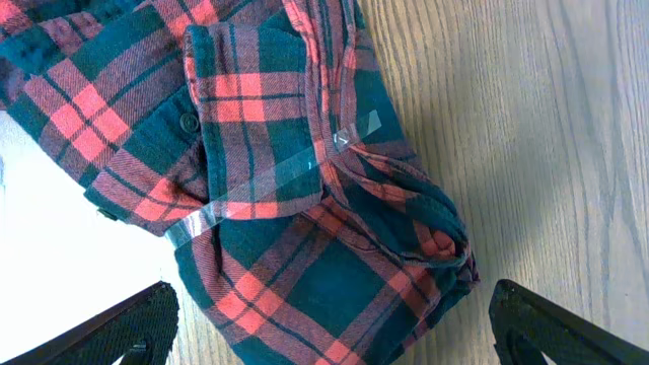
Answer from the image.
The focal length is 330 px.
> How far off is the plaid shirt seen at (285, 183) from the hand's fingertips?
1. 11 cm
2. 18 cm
1
